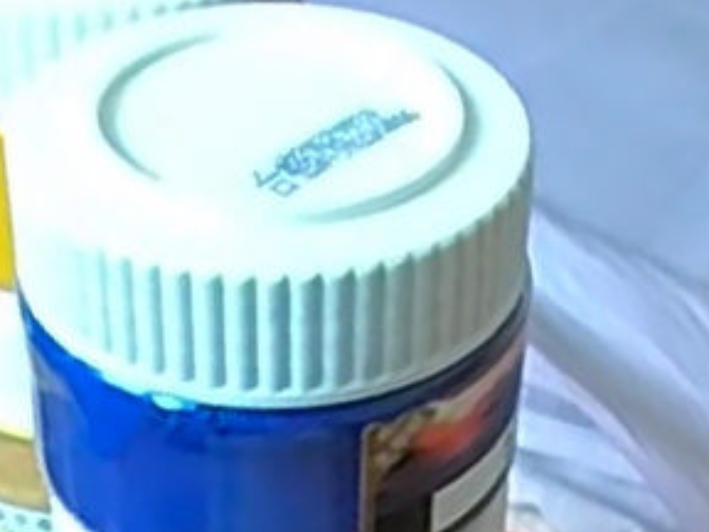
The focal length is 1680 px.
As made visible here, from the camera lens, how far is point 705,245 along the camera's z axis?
0.62m

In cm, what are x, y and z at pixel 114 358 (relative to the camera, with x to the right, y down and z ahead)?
(-2.7, 1.0, 18.9)

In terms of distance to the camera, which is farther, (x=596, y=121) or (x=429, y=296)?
(x=596, y=121)

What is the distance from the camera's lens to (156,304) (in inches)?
7.11

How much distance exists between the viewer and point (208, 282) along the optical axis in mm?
177

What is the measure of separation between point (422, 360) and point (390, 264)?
1.5cm

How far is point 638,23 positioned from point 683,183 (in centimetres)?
12.7

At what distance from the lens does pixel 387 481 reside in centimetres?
19.5

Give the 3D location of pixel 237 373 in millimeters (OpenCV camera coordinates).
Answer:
(-13, 12, 183)

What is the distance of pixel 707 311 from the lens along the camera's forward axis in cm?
56.9

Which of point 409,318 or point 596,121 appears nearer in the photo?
point 409,318

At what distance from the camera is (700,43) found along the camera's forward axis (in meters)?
0.77

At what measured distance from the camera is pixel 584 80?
714 mm

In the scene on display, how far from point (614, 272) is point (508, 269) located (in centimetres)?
39.1

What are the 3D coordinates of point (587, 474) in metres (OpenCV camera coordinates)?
(0.071, 0.063, 0.505)

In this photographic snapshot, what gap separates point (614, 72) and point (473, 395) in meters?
0.55

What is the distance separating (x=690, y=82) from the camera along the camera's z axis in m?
0.73

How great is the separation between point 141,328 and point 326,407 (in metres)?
0.02

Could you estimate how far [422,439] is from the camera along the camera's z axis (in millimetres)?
194

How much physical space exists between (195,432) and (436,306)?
0.03 m
